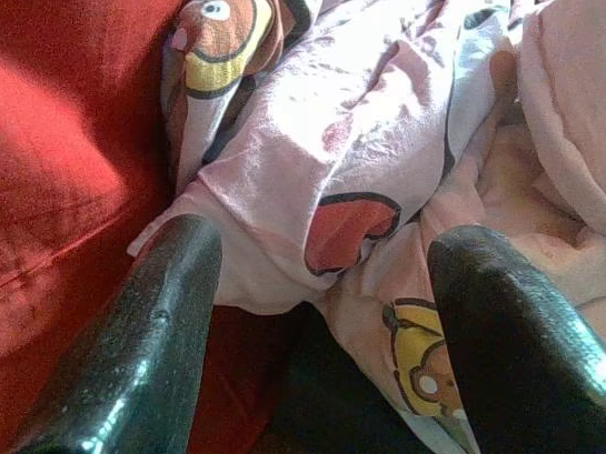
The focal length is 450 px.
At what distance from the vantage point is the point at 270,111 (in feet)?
0.697

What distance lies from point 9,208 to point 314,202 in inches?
5.01

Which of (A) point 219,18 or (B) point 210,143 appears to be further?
(B) point 210,143

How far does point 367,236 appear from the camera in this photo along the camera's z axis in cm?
25.0

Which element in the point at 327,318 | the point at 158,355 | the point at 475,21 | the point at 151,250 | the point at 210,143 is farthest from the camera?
the point at 327,318

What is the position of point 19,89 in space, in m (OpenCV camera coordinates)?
(-0.082, -0.040, 0.126)

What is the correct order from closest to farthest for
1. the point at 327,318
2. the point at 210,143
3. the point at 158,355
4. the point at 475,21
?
the point at 158,355
the point at 210,143
the point at 475,21
the point at 327,318

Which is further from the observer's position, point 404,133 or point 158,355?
point 404,133

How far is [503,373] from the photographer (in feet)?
0.233

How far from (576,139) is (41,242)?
235 millimetres

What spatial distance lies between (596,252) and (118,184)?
0.225 m

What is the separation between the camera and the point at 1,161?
0.421 ft

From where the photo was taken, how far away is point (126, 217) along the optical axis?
0.683 feet

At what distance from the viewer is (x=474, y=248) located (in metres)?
0.087

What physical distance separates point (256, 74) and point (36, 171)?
0.114m

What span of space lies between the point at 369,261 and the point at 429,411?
0.088m

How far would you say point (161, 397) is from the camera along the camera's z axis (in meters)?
0.061

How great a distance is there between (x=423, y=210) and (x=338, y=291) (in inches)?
3.55

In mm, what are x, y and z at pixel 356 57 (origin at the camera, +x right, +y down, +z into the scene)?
(29, -93, 243)

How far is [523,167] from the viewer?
9.74 inches

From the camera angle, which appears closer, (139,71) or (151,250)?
(151,250)

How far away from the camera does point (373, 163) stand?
0.749 ft

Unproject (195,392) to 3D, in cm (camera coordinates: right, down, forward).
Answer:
(-1.9, 3.0, 8.0)
